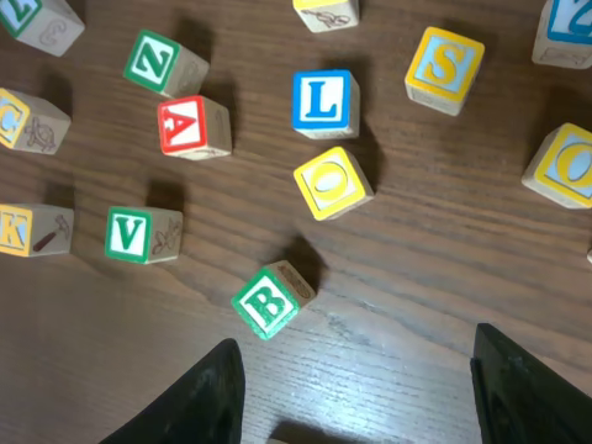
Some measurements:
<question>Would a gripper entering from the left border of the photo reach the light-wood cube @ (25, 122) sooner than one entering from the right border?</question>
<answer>yes</answer>
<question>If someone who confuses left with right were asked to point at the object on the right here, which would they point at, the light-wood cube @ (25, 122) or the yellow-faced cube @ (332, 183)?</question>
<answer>the light-wood cube</answer>
